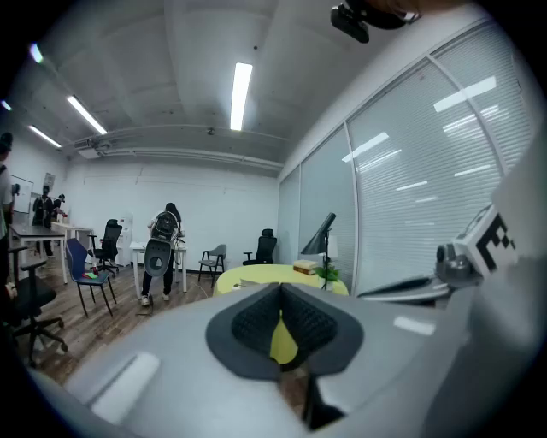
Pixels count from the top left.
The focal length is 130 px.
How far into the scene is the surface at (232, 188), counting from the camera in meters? approx. 3.19 metres
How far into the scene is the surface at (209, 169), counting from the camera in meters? approx. 3.07 metres
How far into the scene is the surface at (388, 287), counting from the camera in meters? approx. 0.12 metres
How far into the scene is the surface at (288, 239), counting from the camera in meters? approx. 2.49 metres
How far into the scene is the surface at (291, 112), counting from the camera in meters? approx. 2.38 metres
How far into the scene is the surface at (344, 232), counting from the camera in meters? approx. 1.20 metres
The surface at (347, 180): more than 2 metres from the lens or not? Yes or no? no
